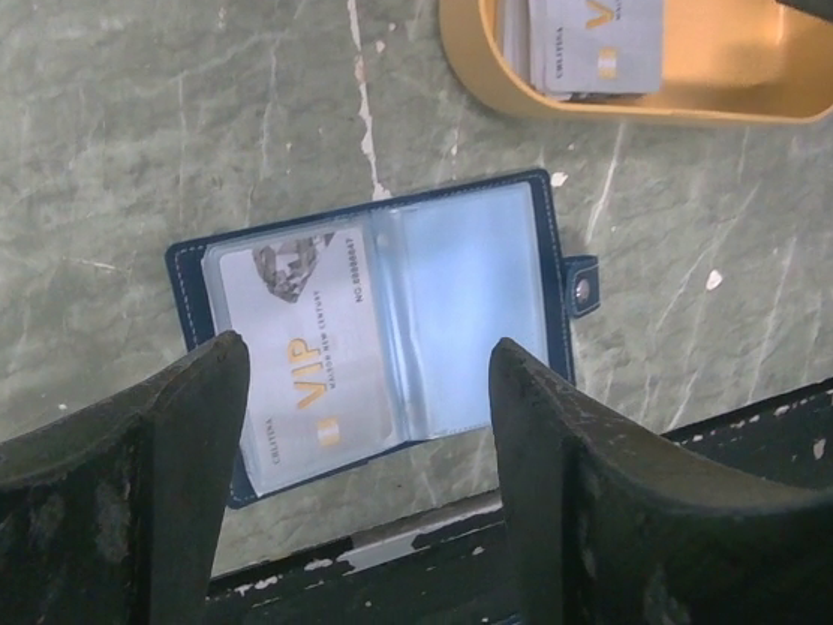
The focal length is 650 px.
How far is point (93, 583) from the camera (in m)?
0.07
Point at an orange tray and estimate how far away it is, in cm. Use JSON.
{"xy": [763, 62], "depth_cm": 30.8}
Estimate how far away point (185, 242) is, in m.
0.23
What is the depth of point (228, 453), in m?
0.13
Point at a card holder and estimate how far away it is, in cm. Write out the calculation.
Position in the image: (370, 294)
Endpoints: (363, 205), (429, 437)
Apparent size = √((429 - 363)² + (437 - 205)²) = 241 px
Real size ≈ 9.8 cm
Depth = focal length · real size / apparent size = 650 · 9.8 / 241 = 26.4 cm
